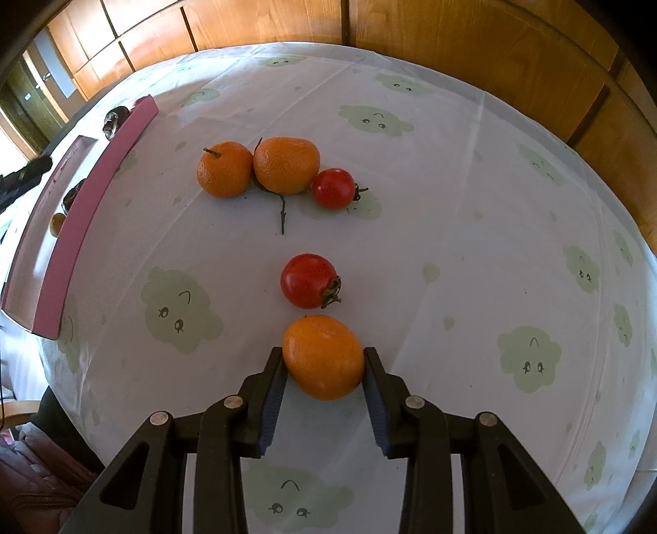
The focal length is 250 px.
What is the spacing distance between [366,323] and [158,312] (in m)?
0.125

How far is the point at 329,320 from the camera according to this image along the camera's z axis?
11.2 centimetres

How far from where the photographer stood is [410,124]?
7.07 inches

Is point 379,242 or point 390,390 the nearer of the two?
point 390,390

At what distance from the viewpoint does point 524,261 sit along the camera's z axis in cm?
13.8

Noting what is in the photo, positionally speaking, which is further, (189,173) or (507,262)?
(189,173)

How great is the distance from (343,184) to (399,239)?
46 mm

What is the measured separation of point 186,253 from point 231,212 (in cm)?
4.0

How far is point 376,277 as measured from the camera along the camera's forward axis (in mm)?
137

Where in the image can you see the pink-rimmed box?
[88,205]

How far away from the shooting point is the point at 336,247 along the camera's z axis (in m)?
0.143

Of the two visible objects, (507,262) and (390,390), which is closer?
(390,390)

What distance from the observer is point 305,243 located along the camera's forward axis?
14.4 centimetres

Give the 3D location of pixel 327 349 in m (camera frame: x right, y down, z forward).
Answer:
(0.002, 0.026, 0.101)

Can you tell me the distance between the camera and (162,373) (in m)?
0.120

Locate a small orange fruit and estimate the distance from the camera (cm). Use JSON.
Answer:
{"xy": [323, 356], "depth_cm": 9.9}

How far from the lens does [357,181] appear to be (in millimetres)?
159

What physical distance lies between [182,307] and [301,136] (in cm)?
15.3

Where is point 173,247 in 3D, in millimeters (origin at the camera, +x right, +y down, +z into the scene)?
(-100, -26, 145)
